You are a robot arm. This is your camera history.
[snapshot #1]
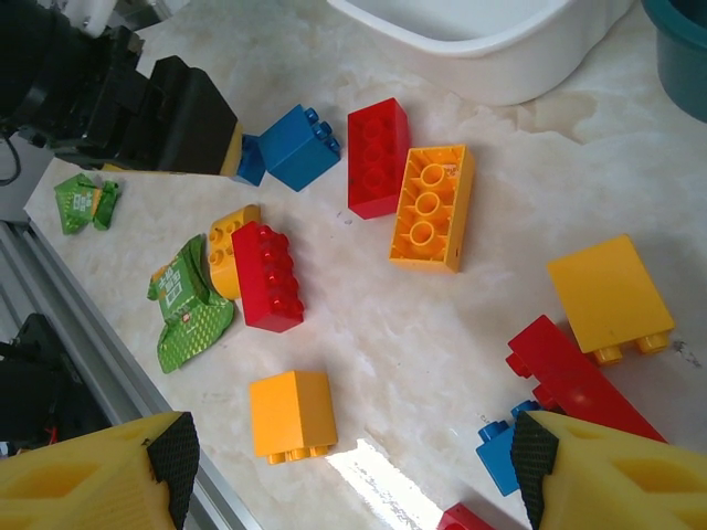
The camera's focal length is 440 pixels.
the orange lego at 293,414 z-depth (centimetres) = 21.7
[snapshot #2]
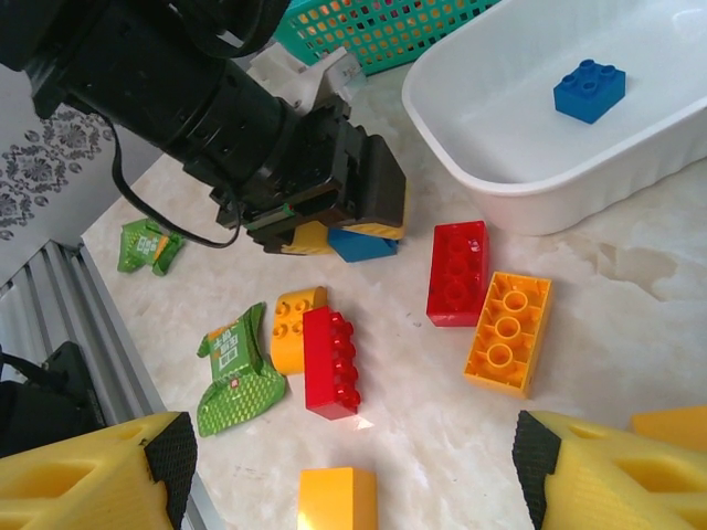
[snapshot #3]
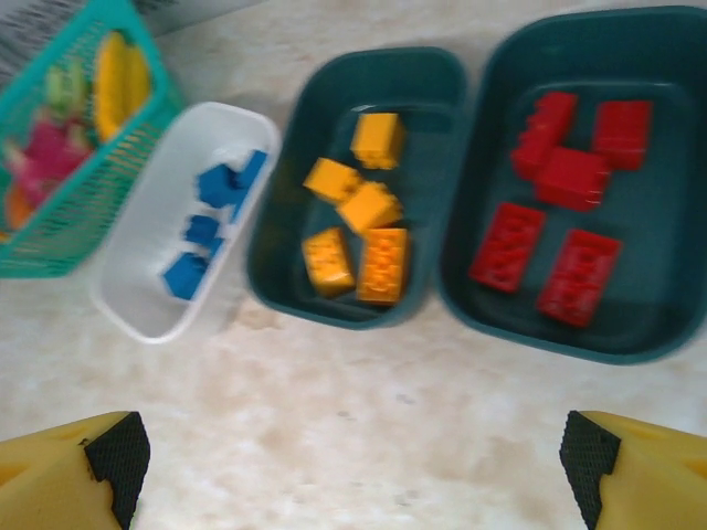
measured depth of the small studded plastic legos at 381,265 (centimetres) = 37.1
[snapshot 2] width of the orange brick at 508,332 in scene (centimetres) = 3.4
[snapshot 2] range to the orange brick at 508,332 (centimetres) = 23.9
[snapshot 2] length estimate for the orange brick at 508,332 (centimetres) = 6.5
